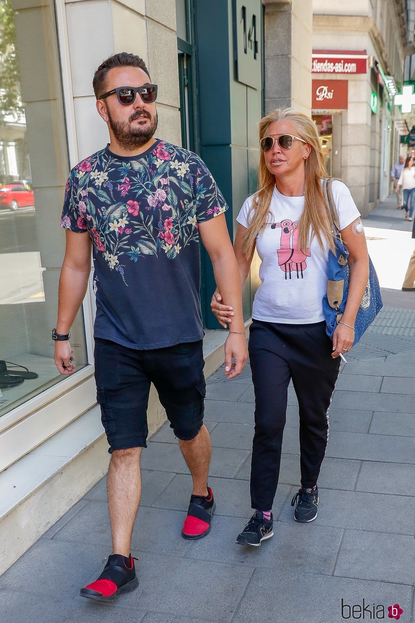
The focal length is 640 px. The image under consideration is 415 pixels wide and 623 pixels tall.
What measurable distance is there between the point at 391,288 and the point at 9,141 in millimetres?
6849

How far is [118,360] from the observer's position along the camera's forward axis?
2754mm

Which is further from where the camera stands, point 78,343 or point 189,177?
point 78,343

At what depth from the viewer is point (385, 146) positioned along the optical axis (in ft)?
105

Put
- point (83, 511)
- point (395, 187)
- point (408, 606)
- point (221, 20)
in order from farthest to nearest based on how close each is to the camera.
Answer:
point (395, 187), point (221, 20), point (83, 511), point (408, 606)

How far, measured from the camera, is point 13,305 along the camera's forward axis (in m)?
3.90

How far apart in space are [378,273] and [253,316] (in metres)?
7.84

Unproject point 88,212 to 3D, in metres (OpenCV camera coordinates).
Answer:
(-0.50, -0.41, 2.68)

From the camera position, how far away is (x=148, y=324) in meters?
2.70

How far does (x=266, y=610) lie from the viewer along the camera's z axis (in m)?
2.57

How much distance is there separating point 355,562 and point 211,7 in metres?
4.91

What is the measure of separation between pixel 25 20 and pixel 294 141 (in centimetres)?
193

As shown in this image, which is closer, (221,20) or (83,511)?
(83,511)

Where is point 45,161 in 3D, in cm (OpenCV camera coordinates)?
(-100, -93, 393)

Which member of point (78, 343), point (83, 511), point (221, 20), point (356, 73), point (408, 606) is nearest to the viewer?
point (408, 606)

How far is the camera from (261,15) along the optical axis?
706 centimetres

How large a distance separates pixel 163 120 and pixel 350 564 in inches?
121

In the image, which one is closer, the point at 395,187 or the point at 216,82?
the point at 216,82

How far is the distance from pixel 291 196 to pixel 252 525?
1.57m

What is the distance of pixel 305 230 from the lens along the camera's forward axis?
287cm

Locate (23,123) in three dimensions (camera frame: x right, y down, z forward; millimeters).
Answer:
(-1098, -1123, 3801)

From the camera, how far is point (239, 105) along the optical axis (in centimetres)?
621

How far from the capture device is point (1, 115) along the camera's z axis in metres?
3.66
